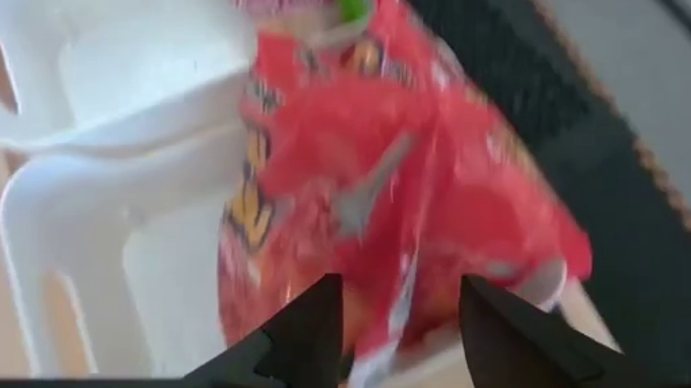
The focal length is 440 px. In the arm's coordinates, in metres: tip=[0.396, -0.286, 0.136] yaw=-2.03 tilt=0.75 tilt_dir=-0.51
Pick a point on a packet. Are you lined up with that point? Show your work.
Packet: pixel (391, 312)
Where the gripper would land, going straight down: (391, 318)
Offset right in the image ~ -0.001 m
Offset up in the image ~ 0.002 m
Image right, in the arm's axes = (cos(yaw), sin(yaw)) = (cos(-2.03), sin(-2.03)) = (-0.443, -0.896)
Image up, in the arm's axes = (-sin(yaw), cos(yaw)) = (0.896, -0.443)
Move = offset right * image right + offset up * image up = -0.001 * (-0.443, -0.896) + 0.002 * (0.896, -0.443) = (0.002, 0.000) m
Goal = tip + move = (0.396, -0.286) + (0.002, 0.000) = (0.398, -0.286) m
Distance to move = sqrt(0.002**2 + 0.000**2) = 0.002 m
Lined up (within 0.02 m)? 0.002 < 0.02, so yes
